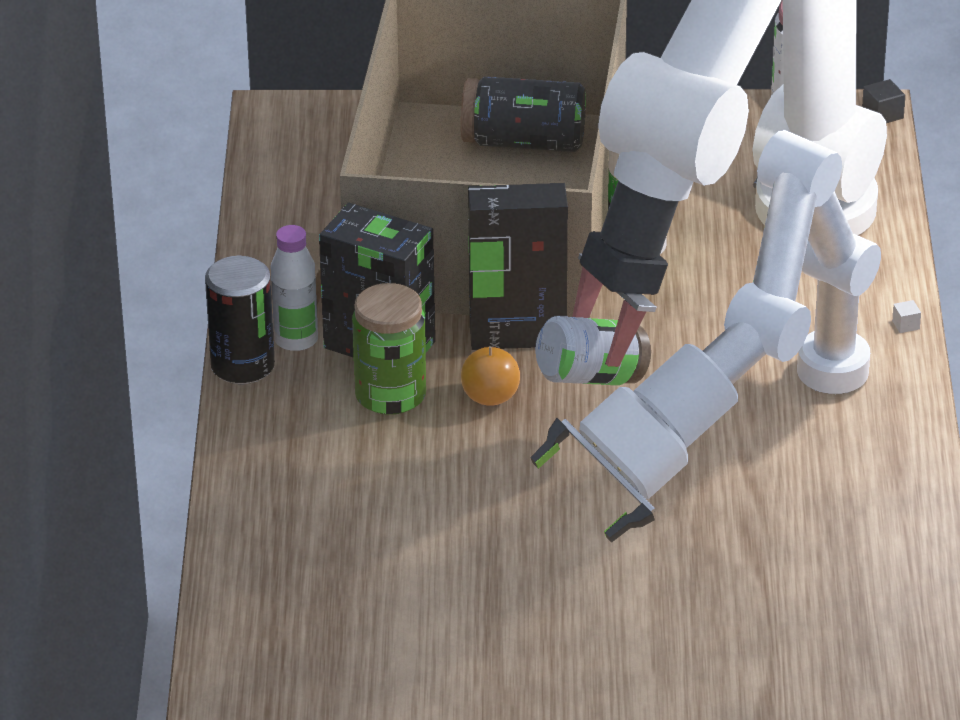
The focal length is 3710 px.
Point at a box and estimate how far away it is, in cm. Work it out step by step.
Location: (516, 262)
Endpoints: (469, 266), (566, 265)
Size in the image = sqrt((566 - 469)**2 + (266 - 265)**2) = 97 px
Physical size ~ 9.9 cm
Distance = focal length * physical size / size in the image = 3710 * 9.9 / 97 = 378.6 cm
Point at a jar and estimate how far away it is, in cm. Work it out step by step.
Location: (588, 352)
Endpoints: (536, 348), (650, 354)
Size in the image = sqrt((650 - 536)**2 + (354 - 348)**2) = 114 px
Physical size ~ 11.4 cm
Distance = focal length * physical size / size in the image = 3710 * 11.4 / 114 = 371.0 cm
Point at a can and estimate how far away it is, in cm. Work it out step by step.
Location: (240, 319)
Endpoints: (236, 256), (243, 383)
Size in the image = sqrt((243 - 236)**2 + (383 - 256)**2) = 127 px
Physical size ~ 13.3 cm
Distance = focal length * physical size / size in the image = 3710 * 13.3 / 127 = 388.5 cm
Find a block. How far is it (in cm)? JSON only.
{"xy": [884, 100], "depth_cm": 414.0}
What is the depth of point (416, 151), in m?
4.123
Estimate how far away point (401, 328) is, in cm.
370.1
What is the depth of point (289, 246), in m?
3.778
